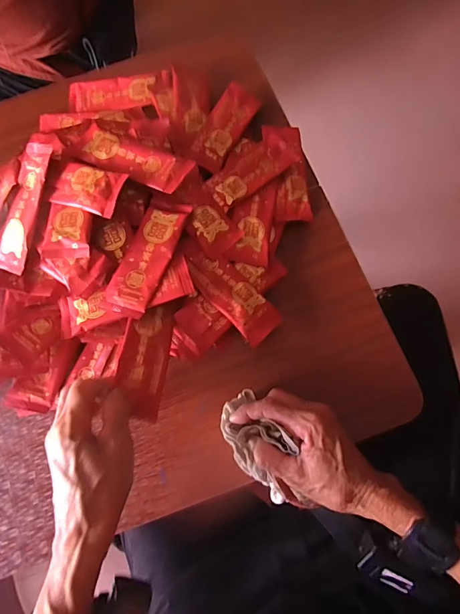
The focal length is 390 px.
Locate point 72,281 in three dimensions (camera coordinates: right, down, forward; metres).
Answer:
(-0.155, -0.025, 0.384)

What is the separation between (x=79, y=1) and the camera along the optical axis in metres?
0.646

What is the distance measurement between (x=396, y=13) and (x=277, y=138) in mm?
1664

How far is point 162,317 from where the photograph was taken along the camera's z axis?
0.392 metres

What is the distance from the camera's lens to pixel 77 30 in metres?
0.651

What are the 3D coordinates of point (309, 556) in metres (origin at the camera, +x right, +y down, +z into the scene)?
(0.079, 0.249, 0.392)

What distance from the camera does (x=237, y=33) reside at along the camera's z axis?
71.45 inches

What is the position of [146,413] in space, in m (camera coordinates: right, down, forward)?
(-0.075, 0.095, 0.350)

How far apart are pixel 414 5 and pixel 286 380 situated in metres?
1.864

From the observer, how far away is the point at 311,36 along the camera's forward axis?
1807 millimetres

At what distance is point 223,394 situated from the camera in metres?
0.421

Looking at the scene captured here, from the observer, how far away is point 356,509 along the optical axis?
0.323 meters

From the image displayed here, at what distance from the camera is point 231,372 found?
426mm

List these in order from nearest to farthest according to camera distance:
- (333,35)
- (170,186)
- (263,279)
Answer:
(170,186)
(263,279)
(333,35)

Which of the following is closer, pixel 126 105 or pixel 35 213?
pixel 35 213

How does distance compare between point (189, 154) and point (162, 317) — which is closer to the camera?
point (162, 317)

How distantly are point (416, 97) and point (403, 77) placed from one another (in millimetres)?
110

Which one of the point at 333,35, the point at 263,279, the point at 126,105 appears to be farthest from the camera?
the point at 333,35

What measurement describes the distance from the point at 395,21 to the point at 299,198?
1.719 meters

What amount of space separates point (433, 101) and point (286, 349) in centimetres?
187.4

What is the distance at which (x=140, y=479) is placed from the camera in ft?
1.296

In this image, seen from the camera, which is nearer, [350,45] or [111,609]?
[111,609]

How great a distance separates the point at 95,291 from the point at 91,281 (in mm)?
14
